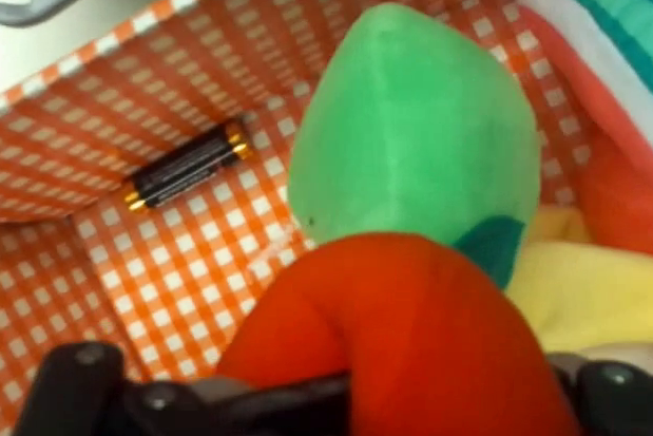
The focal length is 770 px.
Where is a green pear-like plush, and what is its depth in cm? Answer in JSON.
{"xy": [418, 121], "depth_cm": 17.6}
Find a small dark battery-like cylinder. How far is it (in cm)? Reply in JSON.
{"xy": [187, 167], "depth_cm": 27.1}
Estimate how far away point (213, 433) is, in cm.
10.9
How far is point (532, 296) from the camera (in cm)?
21.4
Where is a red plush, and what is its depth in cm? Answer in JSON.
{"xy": [411, 349], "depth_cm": 12.2}
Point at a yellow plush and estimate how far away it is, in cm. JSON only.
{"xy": [621, 296], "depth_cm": 21.3}
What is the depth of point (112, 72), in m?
0.196
